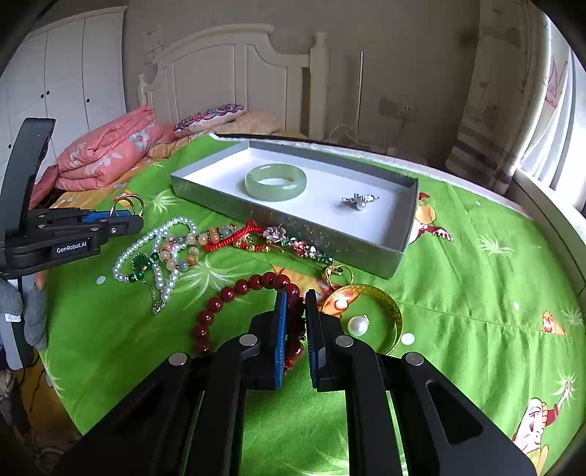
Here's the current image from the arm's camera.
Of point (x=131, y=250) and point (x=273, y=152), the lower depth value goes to point (x=131, y=250).
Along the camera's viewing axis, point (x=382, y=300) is sixteen centimetres out.
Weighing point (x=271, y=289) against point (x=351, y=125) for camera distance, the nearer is point (x=271, y=289).
